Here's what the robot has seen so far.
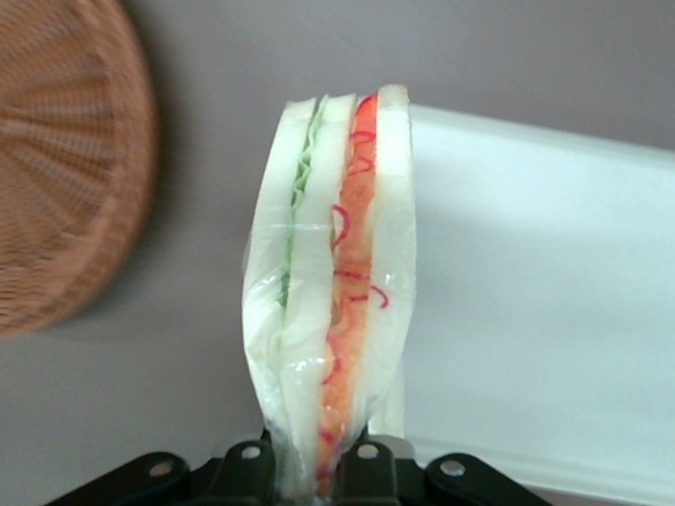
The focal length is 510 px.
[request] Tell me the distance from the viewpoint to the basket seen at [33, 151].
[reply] 0.350 m
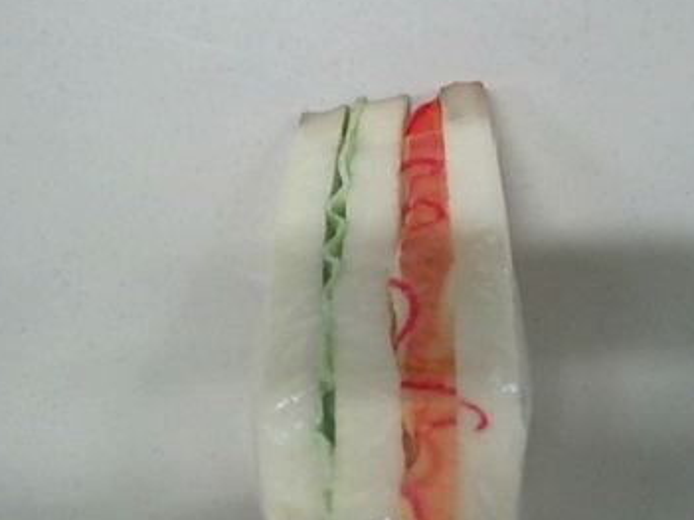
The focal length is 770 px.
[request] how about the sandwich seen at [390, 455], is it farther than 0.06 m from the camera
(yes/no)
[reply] Yes
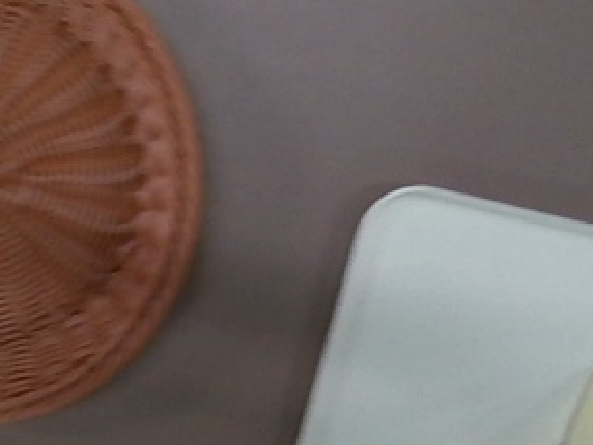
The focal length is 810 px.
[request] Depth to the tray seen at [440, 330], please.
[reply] 0.517 m
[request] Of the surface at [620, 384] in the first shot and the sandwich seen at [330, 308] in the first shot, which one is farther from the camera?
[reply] The surface at [620, 384] in the first shot
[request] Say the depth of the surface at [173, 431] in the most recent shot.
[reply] 0.519 m
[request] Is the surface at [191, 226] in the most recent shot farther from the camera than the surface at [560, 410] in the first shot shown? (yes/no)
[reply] Yes
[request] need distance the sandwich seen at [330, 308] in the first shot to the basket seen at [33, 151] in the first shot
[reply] 0.307 m
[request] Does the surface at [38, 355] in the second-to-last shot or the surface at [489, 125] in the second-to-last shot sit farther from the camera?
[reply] The surface at [38, 355] in the second-to-last shot
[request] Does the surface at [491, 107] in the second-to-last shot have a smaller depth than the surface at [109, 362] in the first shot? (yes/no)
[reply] Yes
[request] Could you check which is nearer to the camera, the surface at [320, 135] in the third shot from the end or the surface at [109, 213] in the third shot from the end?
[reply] The surface at [320, 135] in the third shot from the end
